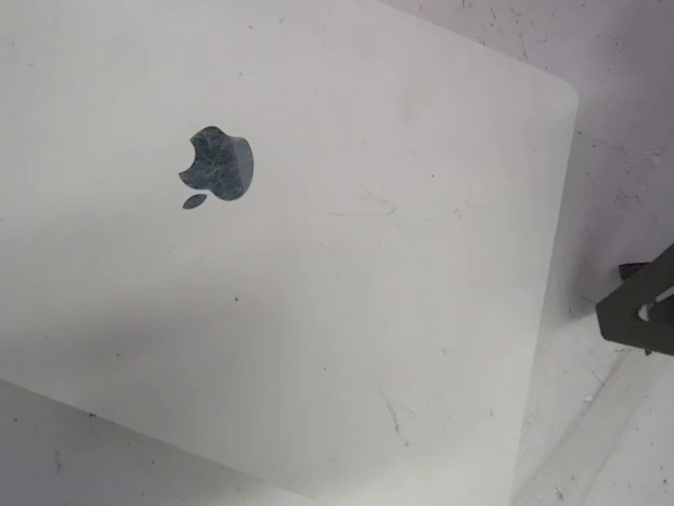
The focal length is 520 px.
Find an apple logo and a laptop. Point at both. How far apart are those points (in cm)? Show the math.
Apple logo: at (218, 173), depth ≈ 22.3 cm
Laptop: at (162, 180), depth ≈ 22.0 cm
Gap in the image plane ≈ 2.4 cm
Depth gap = 22.3 - 22.0 = 0.3 cm
Straight-line distance = sqrt(gap in the image plane^2 + depth gap^2) = sqrt(2.4^2 + 0.3^2) = 2.4 cm
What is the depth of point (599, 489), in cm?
22.4
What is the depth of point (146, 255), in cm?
21.1
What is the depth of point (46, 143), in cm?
21.8
